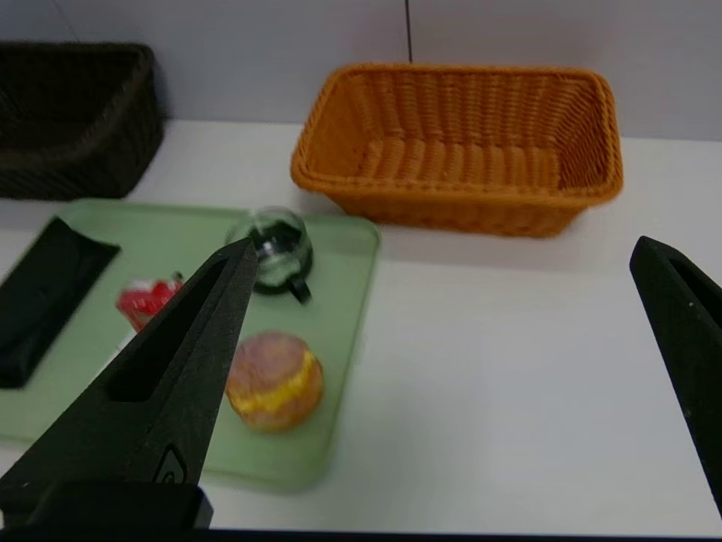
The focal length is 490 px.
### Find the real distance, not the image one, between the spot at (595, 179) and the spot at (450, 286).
161 mm

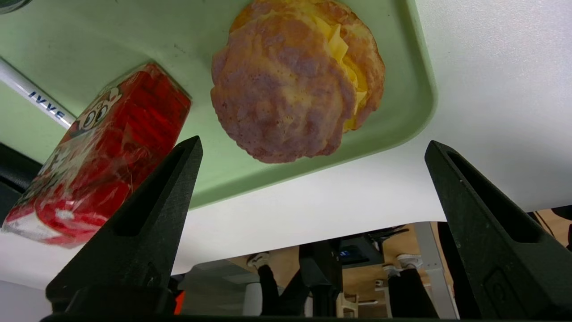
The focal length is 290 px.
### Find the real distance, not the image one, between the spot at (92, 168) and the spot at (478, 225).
131 mm

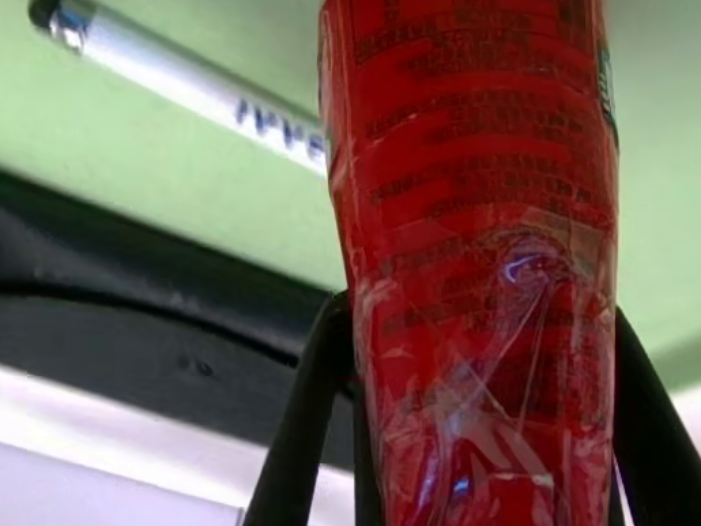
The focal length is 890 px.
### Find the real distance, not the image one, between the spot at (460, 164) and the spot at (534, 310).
16 mm

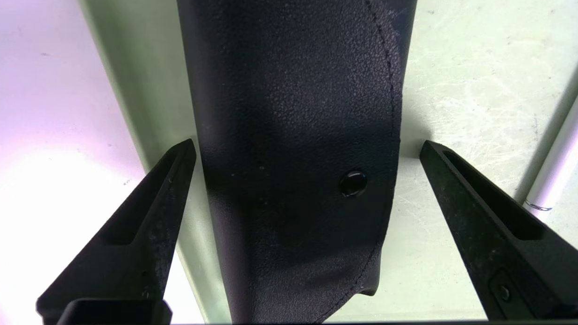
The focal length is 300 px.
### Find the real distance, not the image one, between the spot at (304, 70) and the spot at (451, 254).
127 mm

